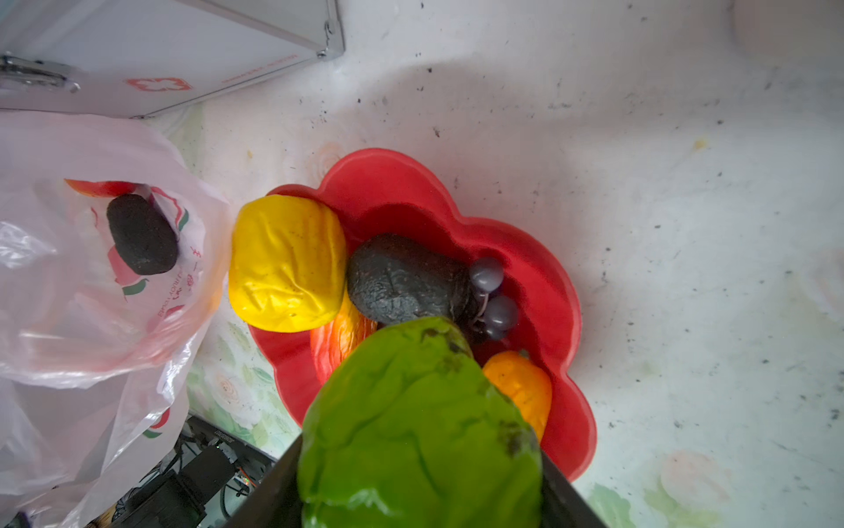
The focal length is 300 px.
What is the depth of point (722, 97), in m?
0.124
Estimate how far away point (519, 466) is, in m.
0.063
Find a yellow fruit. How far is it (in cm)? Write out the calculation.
Location: (288, 240)
Endpoints: (282, 331), (293, 196)
Size in pixels = sqrt((293 - 282)^2 + (331 - 196)^2) = 135 px
True size: about 7.3 cm
Distance = focal length * true size / size in pixels = 300 * 7.3 / 135 = 16.2 cm
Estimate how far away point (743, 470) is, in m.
0.170
